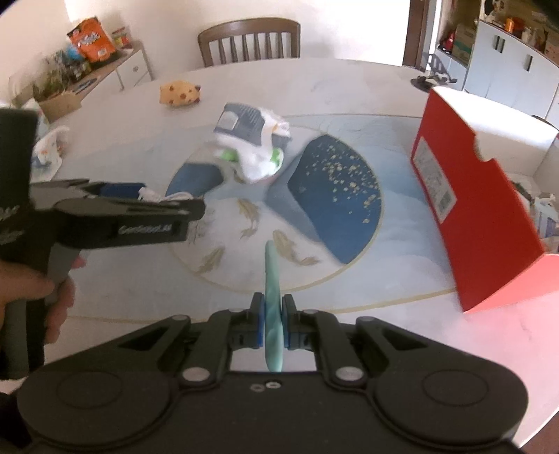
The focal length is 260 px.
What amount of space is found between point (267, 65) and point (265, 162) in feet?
1.321

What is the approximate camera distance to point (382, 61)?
3.389ft

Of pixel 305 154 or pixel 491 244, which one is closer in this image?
pixel 491 244

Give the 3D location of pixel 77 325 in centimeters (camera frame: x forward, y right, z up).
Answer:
(20.4, -20.4, -9.0)

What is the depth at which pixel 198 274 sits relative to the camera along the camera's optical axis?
22.9 centimetres

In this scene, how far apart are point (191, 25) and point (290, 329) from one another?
51.59 inches

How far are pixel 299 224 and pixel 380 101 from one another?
1.023ft

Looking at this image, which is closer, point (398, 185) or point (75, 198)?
point (75, 198)

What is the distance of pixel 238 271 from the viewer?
228 mm

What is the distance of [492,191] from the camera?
0.146m

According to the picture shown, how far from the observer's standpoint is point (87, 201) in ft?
0.417

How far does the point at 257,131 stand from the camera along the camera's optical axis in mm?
276

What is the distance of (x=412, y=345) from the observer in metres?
0.068

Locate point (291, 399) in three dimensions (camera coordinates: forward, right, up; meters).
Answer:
(0.050, 0.004, -0.035)

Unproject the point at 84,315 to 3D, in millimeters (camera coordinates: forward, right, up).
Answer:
(210, -196, -80)

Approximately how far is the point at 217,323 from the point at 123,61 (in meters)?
1.159

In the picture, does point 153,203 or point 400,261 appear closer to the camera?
point 153,203

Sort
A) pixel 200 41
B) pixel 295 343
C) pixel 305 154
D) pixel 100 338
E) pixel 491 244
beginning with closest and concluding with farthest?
pixel 295 343 → pixel 491 244 → pixel 100 338 → pixel 305 154 → pixel 200 41

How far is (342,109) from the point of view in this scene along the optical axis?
1.208 feet

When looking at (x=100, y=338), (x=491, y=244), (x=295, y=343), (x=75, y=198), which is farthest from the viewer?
(x=100, y=338)

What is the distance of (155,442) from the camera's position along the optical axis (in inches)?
1.30

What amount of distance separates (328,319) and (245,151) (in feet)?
0.647

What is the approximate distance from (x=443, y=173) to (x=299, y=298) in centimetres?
19.1
